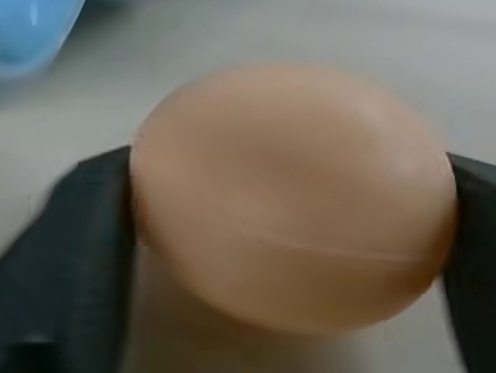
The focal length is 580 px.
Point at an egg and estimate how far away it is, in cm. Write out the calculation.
Pixel: (293, 187)
Edge pixels: (134, 199), (455, 199)
Size in pixels = 455 - 134 = 321 px
Real size: about 4.8 cm
Depth = focal length * real size / size in pixels = 580 * 4.8 / 321 = 8.7 cm
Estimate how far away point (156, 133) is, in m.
0.089
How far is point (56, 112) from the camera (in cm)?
12.2
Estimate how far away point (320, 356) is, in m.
0.088
